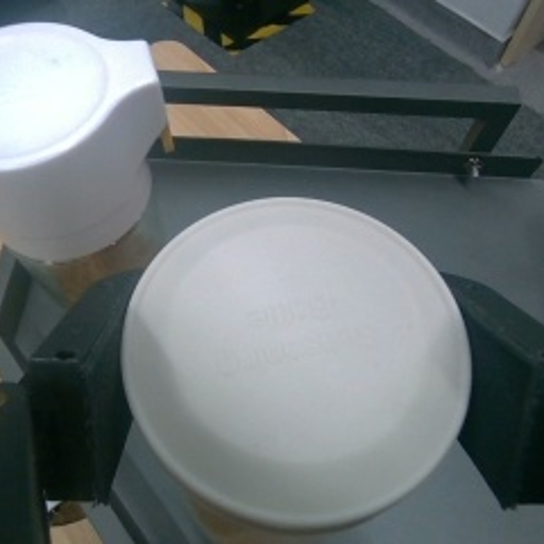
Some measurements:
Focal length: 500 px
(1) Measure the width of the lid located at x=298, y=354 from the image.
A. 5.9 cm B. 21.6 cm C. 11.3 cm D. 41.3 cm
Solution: A.
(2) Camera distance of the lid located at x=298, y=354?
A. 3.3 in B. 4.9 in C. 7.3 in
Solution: A.
